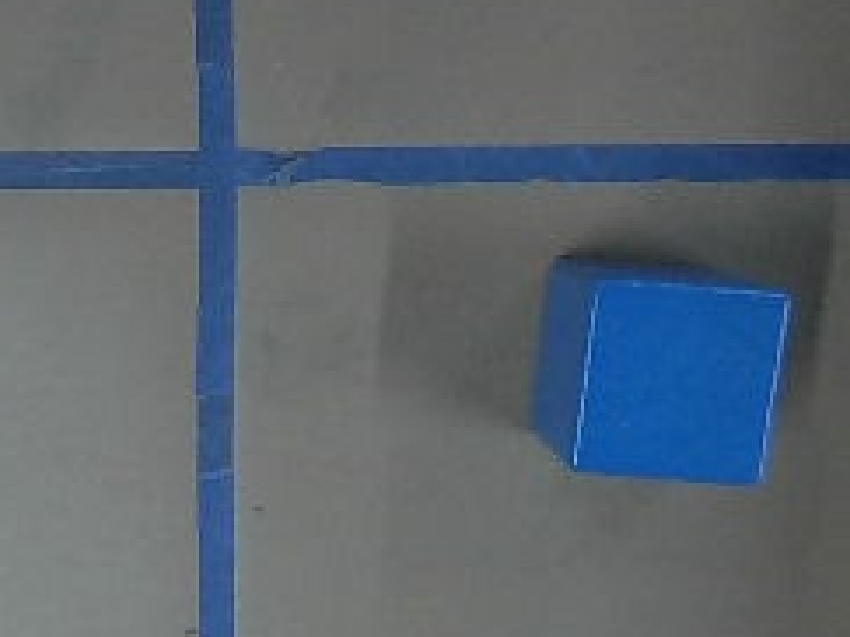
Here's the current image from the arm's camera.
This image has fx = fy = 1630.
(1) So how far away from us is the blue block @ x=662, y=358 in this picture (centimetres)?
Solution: around 40.1 centimetres
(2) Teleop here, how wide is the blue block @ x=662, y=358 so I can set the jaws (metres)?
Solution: around 0.062 metres
